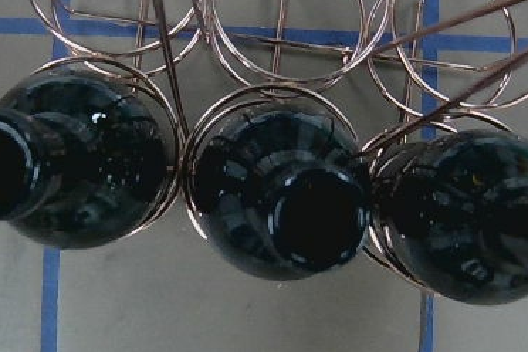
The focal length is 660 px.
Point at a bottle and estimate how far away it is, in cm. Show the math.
Location: (483, 216)
Opposite edges: (525, 141), (525, 294)
Size in pixels = 294 - 141 = 153 px
Physical size ≈ 6.0 cm
Depth = focal length · physical size / size in pixels = 660 · 6.0 / 153 = 25.9 cm
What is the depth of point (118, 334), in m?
0.41
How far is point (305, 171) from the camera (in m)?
0.17
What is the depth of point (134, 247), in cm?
41.4
